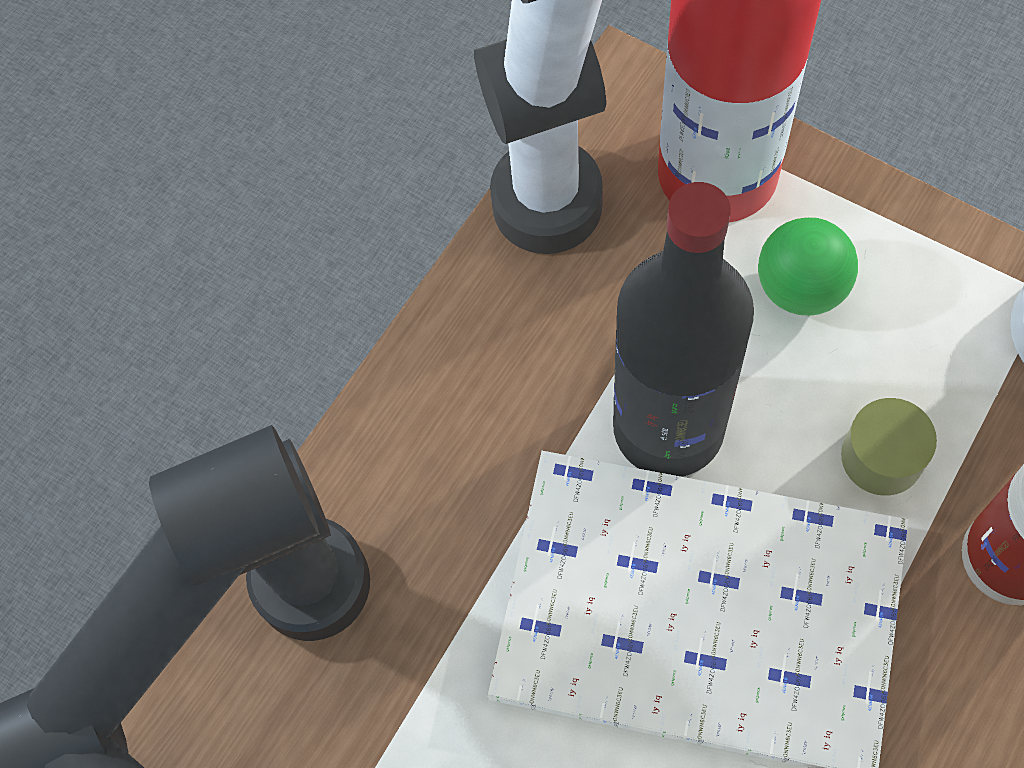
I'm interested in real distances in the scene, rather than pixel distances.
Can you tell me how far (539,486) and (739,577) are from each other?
0.465 ft

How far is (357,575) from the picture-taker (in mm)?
903

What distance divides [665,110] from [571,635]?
0.350 metres

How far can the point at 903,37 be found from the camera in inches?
71.73

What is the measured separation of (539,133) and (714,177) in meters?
0.138

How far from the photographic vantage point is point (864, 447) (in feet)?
2.992

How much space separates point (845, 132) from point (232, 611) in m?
1.132

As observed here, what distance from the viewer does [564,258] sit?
3.336ft

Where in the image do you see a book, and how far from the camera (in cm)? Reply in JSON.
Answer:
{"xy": [703, 613], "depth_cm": 90.0}

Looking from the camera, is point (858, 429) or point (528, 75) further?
point (858, 429)

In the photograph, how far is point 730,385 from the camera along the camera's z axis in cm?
83.0

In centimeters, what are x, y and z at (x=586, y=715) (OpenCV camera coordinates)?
(4.6, 20.5, 88.1)

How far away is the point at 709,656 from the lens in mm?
889

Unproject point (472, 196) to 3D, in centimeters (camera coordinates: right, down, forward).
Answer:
(-4.9, -23.3, 176.9)

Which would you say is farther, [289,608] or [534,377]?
[534,377]

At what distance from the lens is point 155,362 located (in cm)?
170.8

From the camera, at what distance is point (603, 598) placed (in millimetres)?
907

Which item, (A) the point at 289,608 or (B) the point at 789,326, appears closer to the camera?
(A) the point at 289,608

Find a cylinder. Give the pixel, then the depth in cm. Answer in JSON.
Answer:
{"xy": [888, 446], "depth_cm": 91.1}
